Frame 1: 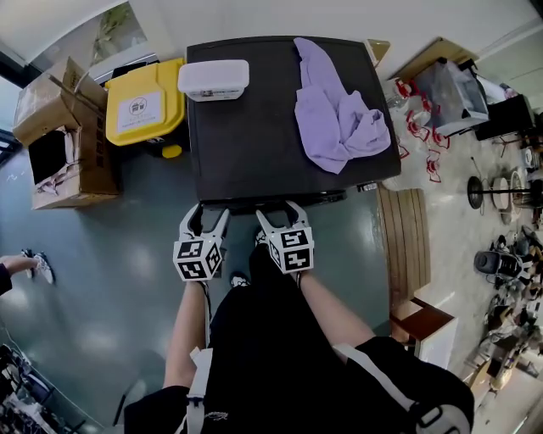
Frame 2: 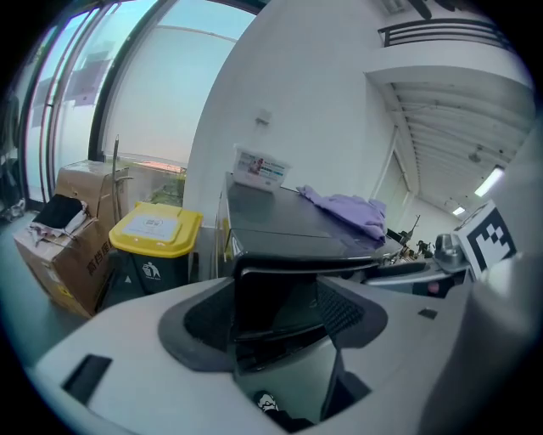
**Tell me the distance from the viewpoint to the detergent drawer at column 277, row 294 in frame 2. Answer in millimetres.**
95 mm

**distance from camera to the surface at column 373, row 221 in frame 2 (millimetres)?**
270 mm

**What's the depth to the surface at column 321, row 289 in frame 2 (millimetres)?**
80 mm

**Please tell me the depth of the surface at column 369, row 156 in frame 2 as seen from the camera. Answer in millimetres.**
1283 mm

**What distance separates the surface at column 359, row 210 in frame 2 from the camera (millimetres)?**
303 mm

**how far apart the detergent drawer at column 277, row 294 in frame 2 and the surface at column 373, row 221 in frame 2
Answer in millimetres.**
306 mm

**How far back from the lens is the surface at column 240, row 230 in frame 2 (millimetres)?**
105 mm

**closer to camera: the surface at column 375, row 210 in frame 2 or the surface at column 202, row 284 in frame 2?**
The surface at column 202, row 284 in frame 2

